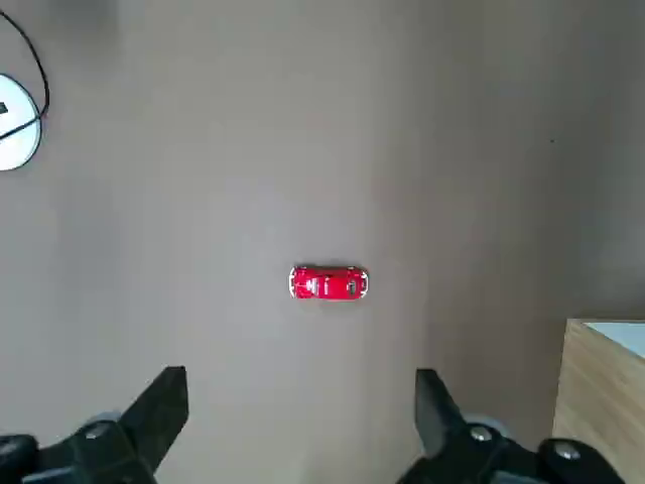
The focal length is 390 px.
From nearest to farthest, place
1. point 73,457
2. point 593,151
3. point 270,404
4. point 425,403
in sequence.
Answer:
point 73,457 < point 425,403 < point 593,151 < point 270,404

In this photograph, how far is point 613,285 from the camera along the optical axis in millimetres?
582

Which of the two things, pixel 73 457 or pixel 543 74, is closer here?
pixel 73 457

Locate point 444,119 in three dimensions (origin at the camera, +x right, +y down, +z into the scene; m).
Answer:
(0.171, -0.181, 0.552)

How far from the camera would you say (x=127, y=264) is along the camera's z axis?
0.610m

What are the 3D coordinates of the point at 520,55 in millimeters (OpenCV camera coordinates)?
(270, -264, 533)

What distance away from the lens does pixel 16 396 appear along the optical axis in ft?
2.161

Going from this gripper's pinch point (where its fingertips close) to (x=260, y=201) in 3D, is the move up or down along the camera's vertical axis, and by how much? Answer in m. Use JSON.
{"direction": "up", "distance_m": 0.120}

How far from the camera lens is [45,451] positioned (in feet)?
0.324

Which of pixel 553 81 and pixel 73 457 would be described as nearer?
pixel 73 457

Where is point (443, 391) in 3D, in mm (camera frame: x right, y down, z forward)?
(37, 44, 120)

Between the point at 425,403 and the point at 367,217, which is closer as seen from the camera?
the point at 425,403

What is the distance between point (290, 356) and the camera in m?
0.625

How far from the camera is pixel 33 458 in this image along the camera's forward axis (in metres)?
0.094

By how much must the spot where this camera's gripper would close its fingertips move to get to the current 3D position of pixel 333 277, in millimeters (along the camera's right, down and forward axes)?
(21, -7, 413)

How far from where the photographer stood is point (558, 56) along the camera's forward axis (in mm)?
531

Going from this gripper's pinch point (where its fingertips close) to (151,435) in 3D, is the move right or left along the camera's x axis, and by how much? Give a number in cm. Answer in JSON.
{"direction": "left", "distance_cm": 4.2}

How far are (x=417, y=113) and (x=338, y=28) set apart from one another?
16.0cm

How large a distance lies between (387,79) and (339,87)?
0.068 m

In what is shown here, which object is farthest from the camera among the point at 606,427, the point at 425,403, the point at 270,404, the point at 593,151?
the point at 270,404

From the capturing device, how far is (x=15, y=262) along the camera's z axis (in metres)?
0.618

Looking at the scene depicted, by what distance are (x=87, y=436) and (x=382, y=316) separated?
53.7cm

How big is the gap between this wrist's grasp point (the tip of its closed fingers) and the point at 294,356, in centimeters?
48.6

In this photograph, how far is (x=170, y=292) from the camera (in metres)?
0.615

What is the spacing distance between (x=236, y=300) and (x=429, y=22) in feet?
1.605

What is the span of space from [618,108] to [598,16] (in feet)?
0.409

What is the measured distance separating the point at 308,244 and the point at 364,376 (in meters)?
0.231
